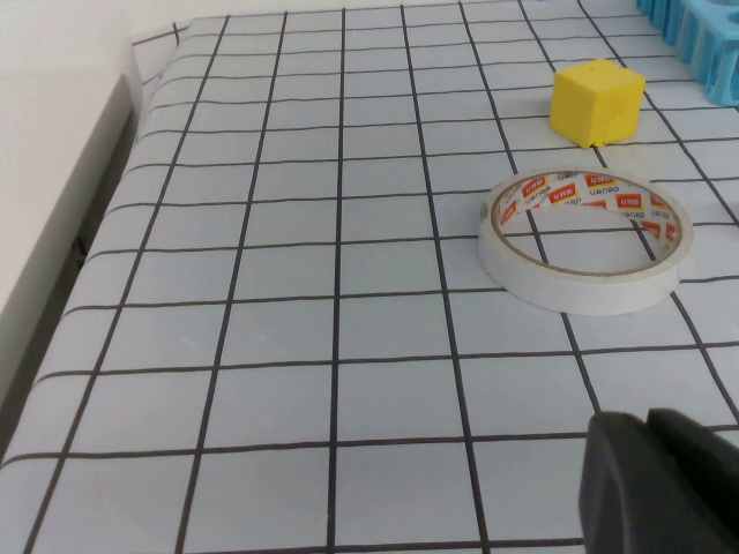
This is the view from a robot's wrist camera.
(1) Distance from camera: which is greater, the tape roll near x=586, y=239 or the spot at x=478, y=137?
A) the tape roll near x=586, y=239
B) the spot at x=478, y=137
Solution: B)
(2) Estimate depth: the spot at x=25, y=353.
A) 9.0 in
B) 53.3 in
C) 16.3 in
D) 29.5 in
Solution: C)
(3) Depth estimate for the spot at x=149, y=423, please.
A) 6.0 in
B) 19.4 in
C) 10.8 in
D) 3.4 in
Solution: C)
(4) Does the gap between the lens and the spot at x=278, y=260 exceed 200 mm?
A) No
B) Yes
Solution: B)
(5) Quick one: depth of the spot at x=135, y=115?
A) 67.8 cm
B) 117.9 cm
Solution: A)
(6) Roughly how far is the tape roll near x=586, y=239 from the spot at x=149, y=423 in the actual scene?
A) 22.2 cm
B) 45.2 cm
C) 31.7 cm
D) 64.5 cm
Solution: A)
